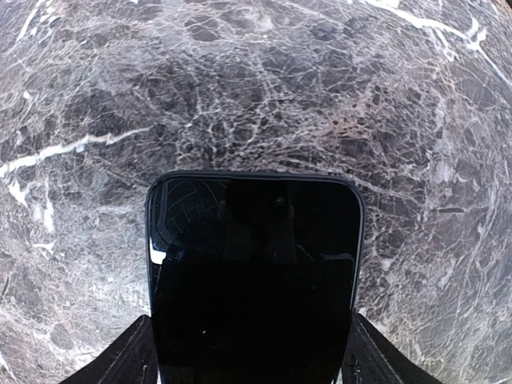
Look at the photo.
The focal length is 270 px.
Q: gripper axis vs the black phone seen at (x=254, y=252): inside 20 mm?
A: No
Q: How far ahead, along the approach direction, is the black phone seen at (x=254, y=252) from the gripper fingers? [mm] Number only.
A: 11
